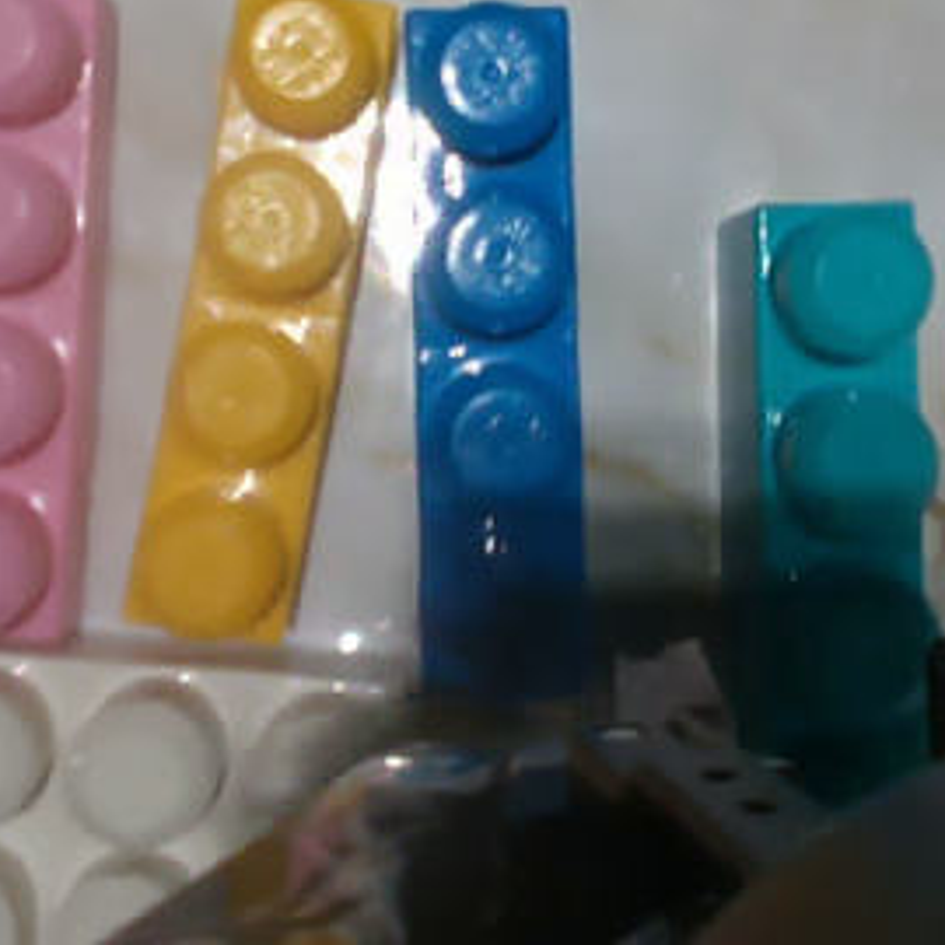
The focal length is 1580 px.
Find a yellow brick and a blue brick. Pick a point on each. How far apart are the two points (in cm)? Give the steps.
Yellow brick: at (218, 565), depth ≈ 28.8 cm
Blue brick: at (491, 50), depth ≈ 28.0 cm
Offset in the image plane ≈ 10.5 cm
Depth offset = 28.8 - 28.0 = 0.8 cm
Straight-line distance = √(offset in the image plane² + depth offset²) = √(10.5² + 0.8²) = 10.5 cm
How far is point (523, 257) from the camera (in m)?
0.279
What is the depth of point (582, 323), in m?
0.334
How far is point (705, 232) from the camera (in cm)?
33.7
